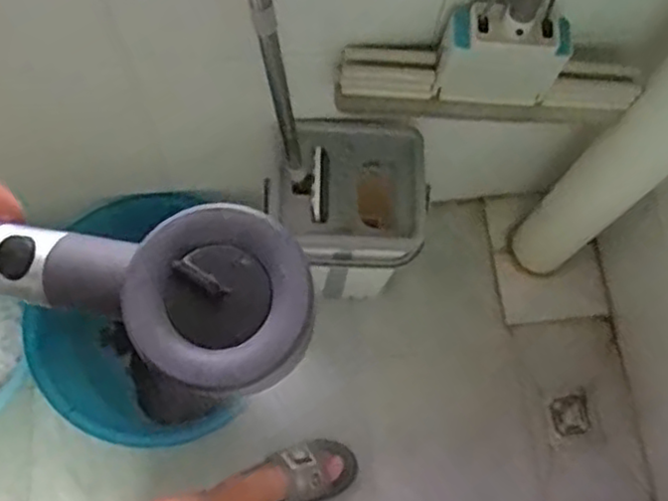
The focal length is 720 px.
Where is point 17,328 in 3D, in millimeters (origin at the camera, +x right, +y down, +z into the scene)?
(-557, 137, 1250)

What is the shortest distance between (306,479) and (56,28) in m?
0.786

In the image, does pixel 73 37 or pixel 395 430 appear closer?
pixel 73 37

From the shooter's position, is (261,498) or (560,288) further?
(560,288)

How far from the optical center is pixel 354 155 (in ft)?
3.549

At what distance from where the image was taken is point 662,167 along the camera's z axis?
99.7 cm

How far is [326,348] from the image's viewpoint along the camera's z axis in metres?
1.399

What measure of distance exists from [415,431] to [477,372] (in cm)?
16.7

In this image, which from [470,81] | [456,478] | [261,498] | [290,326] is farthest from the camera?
[456,478]

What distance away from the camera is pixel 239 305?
0.271m

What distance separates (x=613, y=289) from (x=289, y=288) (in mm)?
1242

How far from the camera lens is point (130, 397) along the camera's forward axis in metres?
1.254

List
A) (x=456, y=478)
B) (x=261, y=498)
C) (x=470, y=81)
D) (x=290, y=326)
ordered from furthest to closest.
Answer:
(x=456, y=478) → (x=261, y=498) → (x=470, y=81) → (x=290, y=326)

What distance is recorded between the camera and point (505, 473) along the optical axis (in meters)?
1.295

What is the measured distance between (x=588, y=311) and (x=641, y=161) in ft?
1.454

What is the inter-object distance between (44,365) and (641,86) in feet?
3.407

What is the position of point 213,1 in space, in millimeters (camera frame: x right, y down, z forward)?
(-139, -286, 822)

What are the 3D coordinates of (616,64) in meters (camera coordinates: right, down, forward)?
(0.354, -0.234, 0.907)

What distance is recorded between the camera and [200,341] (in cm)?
26.9

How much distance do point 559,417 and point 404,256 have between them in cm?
48.8

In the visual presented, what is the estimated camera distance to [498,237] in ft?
4.658

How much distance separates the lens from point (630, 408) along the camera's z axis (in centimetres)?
131.6

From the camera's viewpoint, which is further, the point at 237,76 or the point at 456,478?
the point at 456,478
